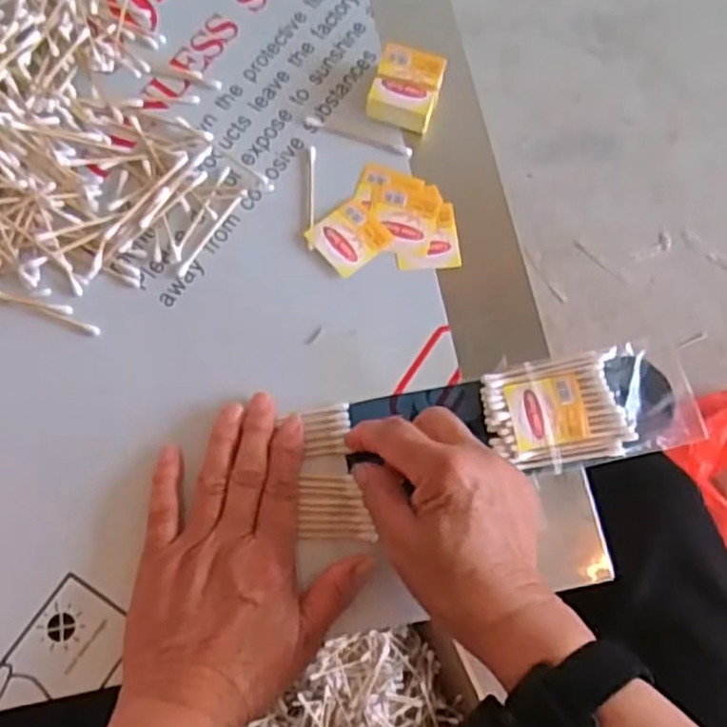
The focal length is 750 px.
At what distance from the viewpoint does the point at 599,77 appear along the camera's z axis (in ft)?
3.445

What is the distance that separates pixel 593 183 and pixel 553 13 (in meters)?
0.281

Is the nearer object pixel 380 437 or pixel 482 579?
pixel 482 579

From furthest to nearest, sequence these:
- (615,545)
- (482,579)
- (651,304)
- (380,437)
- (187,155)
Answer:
(651,304) → (187,155) → (615,545) → (380,437) → (482,579)

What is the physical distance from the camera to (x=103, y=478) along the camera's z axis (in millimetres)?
412

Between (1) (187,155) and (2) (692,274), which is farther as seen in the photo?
(2) (692,274)

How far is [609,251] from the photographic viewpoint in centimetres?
97.5

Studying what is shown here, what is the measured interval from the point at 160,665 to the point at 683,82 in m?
1.049

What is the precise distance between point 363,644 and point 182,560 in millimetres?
426

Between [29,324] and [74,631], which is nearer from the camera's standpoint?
[74,631]

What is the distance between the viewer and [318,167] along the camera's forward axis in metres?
0.473

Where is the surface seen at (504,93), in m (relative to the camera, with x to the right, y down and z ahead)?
(0.193, -0.369, 1.024)

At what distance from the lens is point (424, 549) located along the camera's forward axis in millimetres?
346

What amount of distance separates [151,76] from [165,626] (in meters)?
0.337

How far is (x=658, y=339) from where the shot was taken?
94.3 cm

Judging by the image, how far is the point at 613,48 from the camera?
1.062 meters

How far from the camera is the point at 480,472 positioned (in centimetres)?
35.4

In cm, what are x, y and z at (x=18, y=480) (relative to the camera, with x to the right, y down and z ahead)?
(-18.8, 6.3, 40.7)

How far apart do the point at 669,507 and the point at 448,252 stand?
197 millimetres

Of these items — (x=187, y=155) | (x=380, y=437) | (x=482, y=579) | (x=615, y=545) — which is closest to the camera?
(x=482, y=579)

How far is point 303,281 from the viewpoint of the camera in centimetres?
45.1

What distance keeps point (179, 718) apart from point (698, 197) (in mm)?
939

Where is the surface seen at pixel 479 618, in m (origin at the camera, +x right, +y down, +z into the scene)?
(0.051, 0.113, 0.332)
